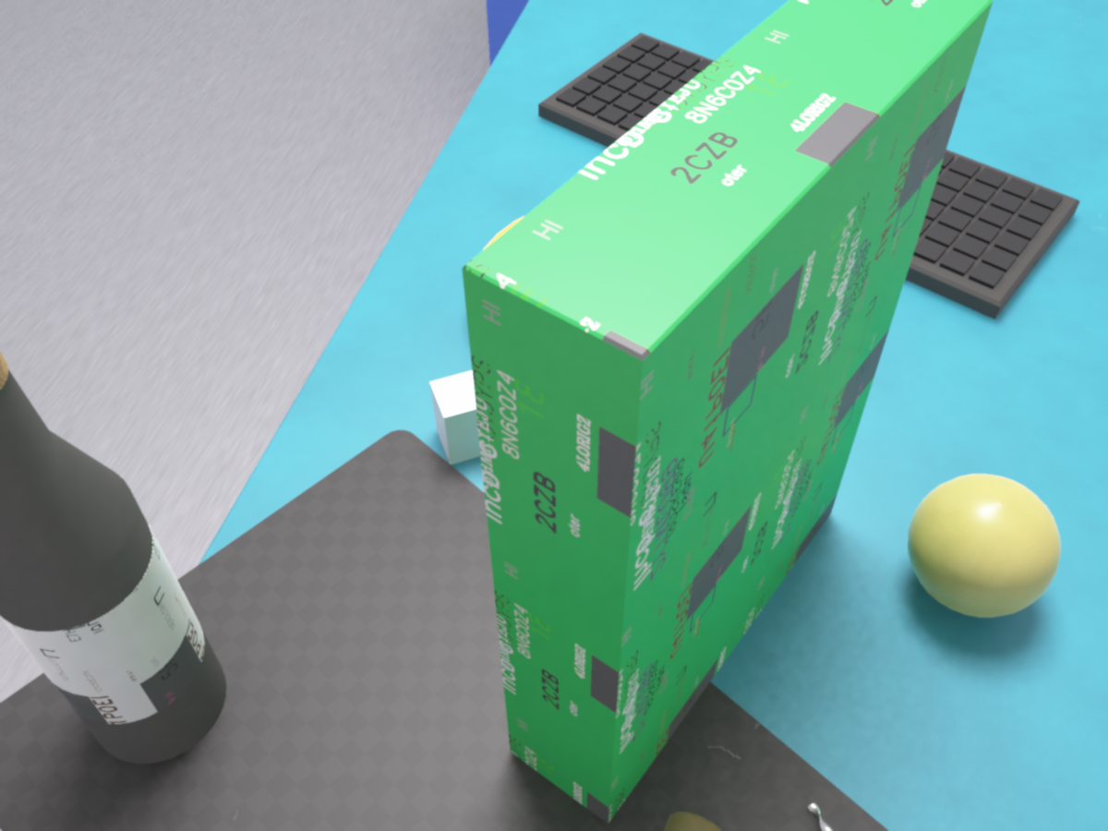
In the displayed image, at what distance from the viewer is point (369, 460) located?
22.73 inches

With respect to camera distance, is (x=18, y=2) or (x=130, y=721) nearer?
(x=130, y=721)

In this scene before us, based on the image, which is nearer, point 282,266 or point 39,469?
point 39,469

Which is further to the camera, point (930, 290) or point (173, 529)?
point (173, 529)

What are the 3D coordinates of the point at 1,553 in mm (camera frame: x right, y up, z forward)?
(-184, -46, 353)

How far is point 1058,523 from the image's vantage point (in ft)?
1.787

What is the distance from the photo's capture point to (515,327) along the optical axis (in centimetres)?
25.8

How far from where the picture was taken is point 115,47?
2.457 metres

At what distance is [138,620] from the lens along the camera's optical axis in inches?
15.69

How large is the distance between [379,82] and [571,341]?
2.253 m

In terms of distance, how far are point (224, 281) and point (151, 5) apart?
108.8 cm

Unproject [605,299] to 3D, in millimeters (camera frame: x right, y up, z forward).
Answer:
(12, 27, 247)

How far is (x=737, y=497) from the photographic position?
0.366 m

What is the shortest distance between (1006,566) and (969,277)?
24.4 centimetres

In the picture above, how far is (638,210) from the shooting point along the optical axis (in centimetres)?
26.9

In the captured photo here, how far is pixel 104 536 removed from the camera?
369 millimetres

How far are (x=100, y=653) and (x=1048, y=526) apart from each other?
0.400m

